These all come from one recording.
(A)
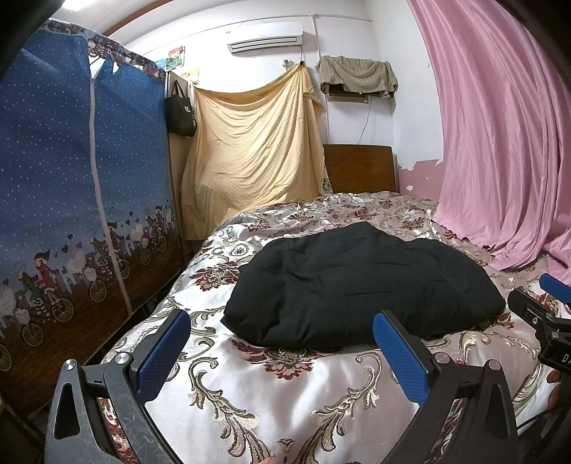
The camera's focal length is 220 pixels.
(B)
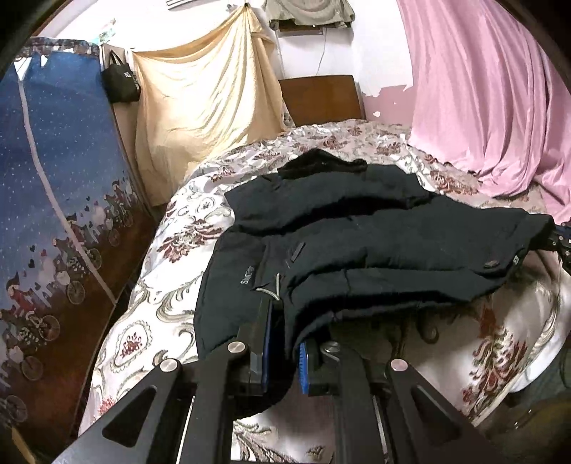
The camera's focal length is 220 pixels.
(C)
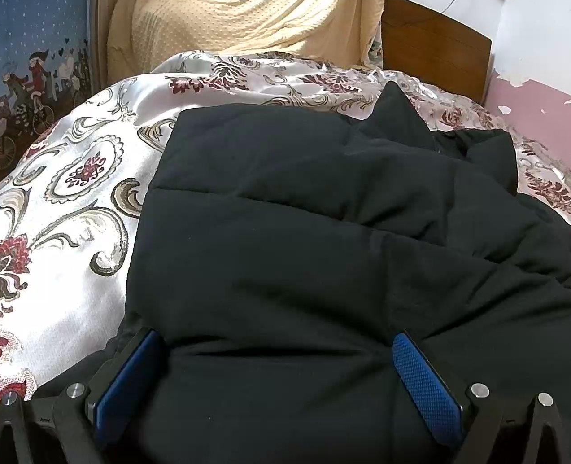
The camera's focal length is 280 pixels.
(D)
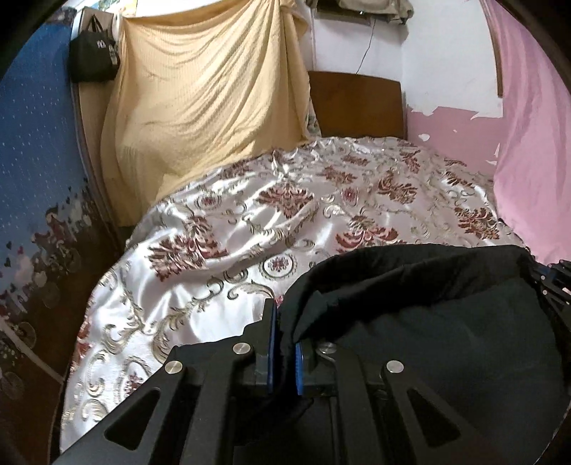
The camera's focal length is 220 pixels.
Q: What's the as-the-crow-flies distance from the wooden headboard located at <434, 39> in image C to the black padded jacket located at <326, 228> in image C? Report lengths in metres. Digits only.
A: 1.67
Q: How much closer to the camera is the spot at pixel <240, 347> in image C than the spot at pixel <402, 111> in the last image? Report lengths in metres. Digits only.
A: 1.14
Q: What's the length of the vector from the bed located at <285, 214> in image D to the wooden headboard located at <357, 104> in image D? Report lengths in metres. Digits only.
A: 1.26
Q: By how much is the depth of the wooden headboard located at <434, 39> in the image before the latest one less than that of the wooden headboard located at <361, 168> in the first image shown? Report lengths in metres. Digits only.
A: 0.83
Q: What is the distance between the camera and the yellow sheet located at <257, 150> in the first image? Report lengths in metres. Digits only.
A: 1.62
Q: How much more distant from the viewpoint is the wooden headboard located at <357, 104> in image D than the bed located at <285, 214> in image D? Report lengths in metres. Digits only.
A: 0.71
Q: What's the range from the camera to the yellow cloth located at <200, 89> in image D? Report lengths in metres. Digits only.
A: 0.82
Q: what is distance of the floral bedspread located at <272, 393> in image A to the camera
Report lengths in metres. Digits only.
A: 0.18
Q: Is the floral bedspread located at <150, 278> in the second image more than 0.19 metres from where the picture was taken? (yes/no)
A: Yes
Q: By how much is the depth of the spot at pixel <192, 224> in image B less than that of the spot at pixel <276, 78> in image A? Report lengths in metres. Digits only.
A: 1.13
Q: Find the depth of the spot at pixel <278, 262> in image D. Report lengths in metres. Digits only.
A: 0.38
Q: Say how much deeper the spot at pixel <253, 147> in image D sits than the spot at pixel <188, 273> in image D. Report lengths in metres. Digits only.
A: 0.55
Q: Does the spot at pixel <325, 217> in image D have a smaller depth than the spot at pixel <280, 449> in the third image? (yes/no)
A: No
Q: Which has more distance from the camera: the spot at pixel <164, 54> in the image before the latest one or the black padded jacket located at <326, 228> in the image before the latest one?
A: spot at pixel <164, 54> in the image before the latest one
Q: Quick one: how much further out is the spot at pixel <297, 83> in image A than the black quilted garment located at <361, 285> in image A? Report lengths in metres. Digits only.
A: 1.33
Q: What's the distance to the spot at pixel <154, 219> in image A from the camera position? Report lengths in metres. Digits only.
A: 1.07
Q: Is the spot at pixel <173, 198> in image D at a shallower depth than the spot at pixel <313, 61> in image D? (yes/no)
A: Yes
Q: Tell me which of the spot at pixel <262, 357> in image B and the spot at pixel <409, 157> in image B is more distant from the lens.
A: spot at pixel <409, 157> in image B
